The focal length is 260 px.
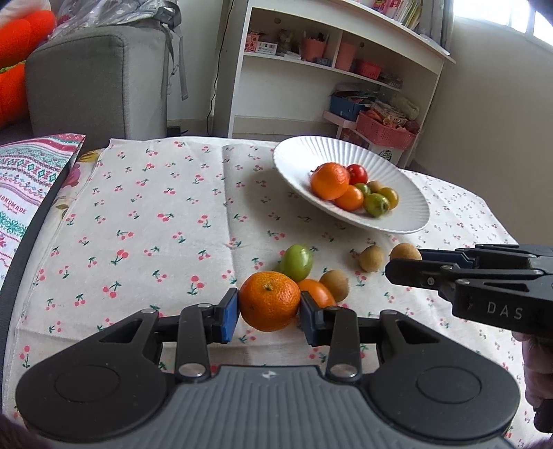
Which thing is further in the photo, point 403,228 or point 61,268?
point 403,228

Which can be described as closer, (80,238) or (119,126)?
(80,238)

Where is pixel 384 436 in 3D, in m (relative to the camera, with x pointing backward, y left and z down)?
(-0.036, -0.023, 0.040)

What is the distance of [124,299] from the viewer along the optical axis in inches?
6.87

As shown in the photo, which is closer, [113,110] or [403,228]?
[403,228]

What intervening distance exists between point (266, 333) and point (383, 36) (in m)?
1.10

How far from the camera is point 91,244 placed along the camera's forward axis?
204 mm

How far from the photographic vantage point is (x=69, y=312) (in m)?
0.15

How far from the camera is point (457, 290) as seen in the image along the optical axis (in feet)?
0.33

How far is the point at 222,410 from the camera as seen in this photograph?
0.05m

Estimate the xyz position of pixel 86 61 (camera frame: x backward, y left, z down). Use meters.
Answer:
(-0.226, 0.255, -0.245)

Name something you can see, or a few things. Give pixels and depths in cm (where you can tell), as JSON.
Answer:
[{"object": "cherry-print cloth", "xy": [156, 221], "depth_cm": 24.2}, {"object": "mandarin", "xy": [270, 299], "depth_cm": 13.3}, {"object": "white ribbed plate", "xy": [408, 193], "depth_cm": 31.8}, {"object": "orange tomato", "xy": [317, 292]}, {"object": "green fruit", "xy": [296, 263], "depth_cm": 20.9}]

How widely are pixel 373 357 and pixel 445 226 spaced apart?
11.43 inches

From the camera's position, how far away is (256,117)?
1259mm

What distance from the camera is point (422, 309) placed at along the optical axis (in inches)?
8.60

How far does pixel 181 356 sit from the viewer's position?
0.217ft

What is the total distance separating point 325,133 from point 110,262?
1.47m

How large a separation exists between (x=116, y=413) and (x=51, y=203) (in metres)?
0.31
